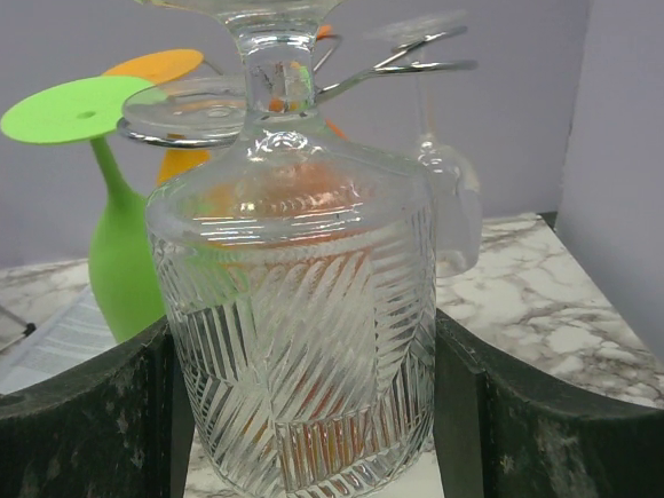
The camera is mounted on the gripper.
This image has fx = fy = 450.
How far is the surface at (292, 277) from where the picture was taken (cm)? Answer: Roughly 8.2 cm from the viewpoint.
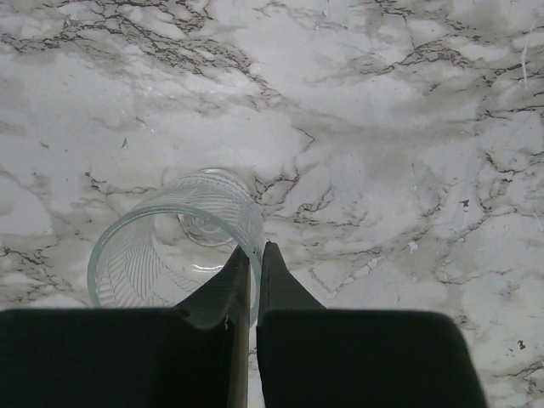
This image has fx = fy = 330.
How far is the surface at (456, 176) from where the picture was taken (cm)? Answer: Roughly 23.0 cm from the viewpoint.
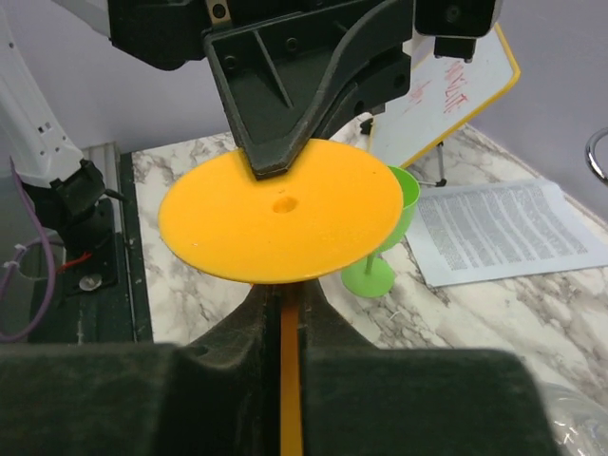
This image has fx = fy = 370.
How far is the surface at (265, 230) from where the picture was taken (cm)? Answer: Roughly 10.6 cm from the viewpoint.
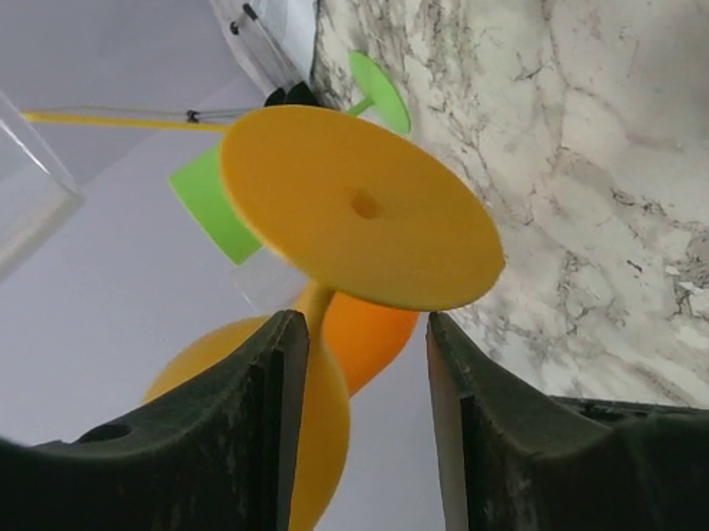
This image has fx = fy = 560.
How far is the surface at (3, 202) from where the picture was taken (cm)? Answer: Roughly 89.0 cm from the viewpoint.
